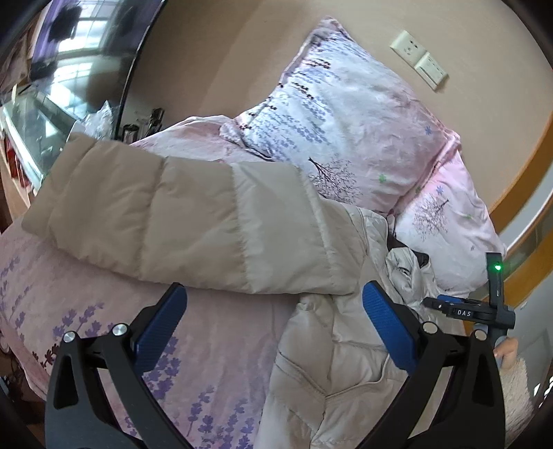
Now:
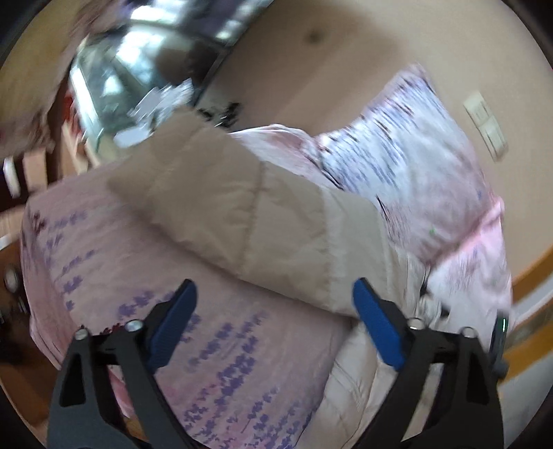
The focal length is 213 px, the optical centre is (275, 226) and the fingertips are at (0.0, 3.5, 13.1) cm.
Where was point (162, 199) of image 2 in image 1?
[57, 226]
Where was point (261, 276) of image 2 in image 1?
[159, 273]
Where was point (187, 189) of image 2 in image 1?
[80, 208]
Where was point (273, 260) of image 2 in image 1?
[169, 254]
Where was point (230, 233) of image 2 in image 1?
[121, 238]
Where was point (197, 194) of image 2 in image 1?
[89, 210]
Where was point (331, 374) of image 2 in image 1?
[275, 362]
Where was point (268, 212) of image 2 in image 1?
[164, 206]
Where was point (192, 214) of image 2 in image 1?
[87, 230]
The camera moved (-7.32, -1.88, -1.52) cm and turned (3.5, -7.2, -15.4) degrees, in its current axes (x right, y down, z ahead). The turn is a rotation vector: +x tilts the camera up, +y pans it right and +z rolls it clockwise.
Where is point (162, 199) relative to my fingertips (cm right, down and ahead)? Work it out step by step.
Match in image 1: (57, 226)
Lens distortion: too large to triangulate
Depth by eye ≈ 14.8 cm
Right of the camera ≈ -8.8 cm
Down from the camera ≈ -2.0 cm
From the fingertips = (right, down, depth) - fingertips = (-8.8, -2.0, 14.8) - (0.0, 3.5, 13.1) = (-8.8, -5.5, 1.7) cm
Between the fingers? no
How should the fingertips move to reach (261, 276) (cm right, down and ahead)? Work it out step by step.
Match in image 1: (159, 273)
Lens distortion: too large to triangulate
Depth by eye ≈ 18.4 cm
Right of the camera = (x - centre x) · depth / focal length = (261 - 275) · 18.4 / 213 = -1.2 cm
Down from the camera = (y - centre y) · depth / focal length = (276 - 226) · 18.4 / 213 = 4.3 cm
From the fingertips = (right, down, depth) - fingertips = (-1.2, 4.3, 18.4) - (0.0, 3.5, 13.1) = (-1.2, 0.8, 5.3) cm
Between the fingers? no
